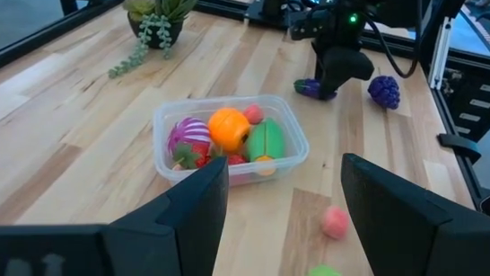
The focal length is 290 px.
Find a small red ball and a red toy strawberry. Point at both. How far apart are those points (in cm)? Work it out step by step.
Small red ball: pixel (336, 218), depth ≈ 30.7 cm
Red toy strawberry: pixel (191, 153), depth ≈ 31.2 cm
Gap across the image ≈ 16.9 cm
Depth gap = 31.2 − 30.7 = 0.5 cm
Total distance = √(gap across the image² + depth gap²) = √(16.9² + 0.5²) = 16.9 cm
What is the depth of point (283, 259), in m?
0.29
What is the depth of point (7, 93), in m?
0.42
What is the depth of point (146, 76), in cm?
49.6
